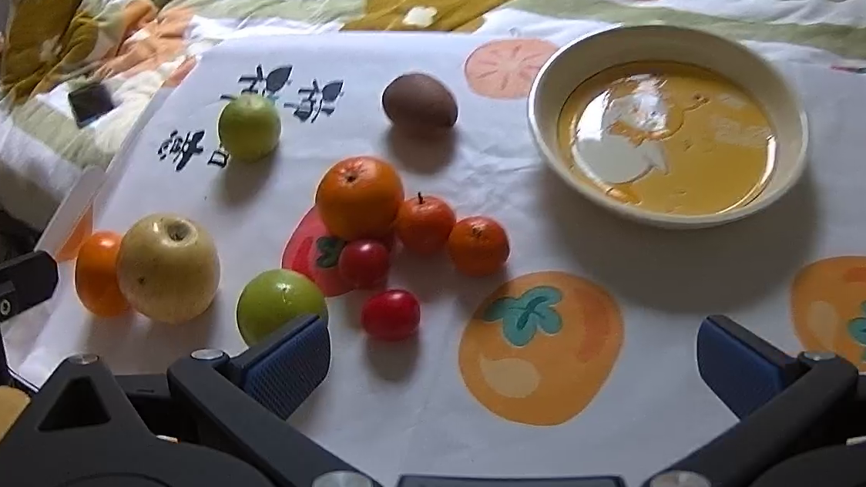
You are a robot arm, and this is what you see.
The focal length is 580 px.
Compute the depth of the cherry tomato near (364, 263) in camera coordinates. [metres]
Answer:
About 0.339 metres.
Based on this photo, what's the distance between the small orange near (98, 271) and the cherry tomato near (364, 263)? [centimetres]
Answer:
I'd say 19.6 centimetres.
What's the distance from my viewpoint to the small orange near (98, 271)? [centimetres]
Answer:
Somewhere near 31.8 centimetres.
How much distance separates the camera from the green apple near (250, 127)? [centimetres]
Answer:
About 41.1 centimetres.
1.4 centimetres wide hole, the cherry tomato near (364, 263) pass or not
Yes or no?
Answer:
no
